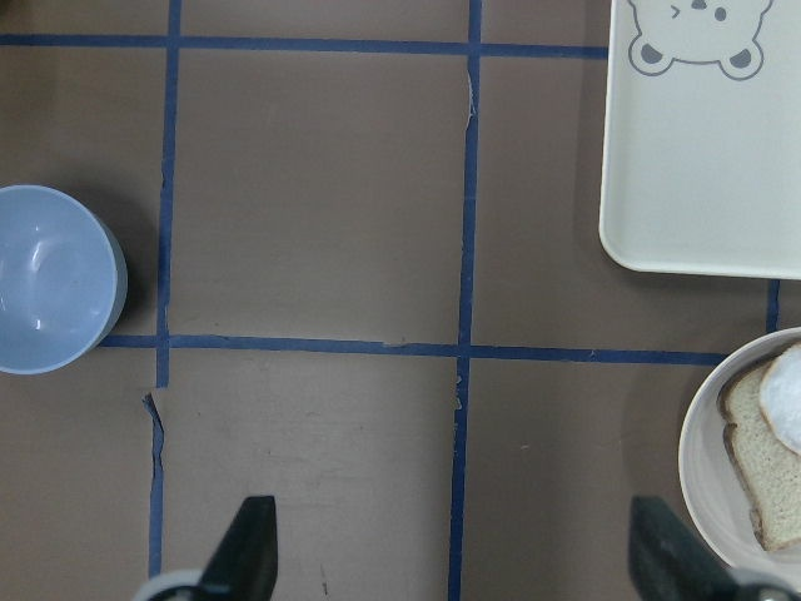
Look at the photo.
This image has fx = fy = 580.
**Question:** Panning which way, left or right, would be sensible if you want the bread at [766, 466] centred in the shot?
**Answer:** Right

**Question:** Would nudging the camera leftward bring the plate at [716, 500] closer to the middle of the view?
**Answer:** No

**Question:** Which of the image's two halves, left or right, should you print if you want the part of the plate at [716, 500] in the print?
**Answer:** Right

